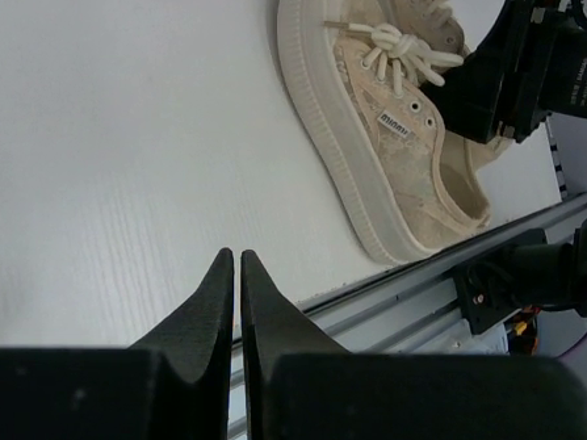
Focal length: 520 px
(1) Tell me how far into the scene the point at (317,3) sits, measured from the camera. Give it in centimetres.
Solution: 35.6 centimetres
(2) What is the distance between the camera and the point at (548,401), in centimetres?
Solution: 3.4 centimetres
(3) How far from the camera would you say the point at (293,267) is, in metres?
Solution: 0.375 metres
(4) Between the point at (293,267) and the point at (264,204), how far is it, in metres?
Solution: 0.051 metres
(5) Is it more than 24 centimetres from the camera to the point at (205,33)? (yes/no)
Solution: Yes
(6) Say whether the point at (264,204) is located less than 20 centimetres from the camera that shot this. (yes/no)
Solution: No
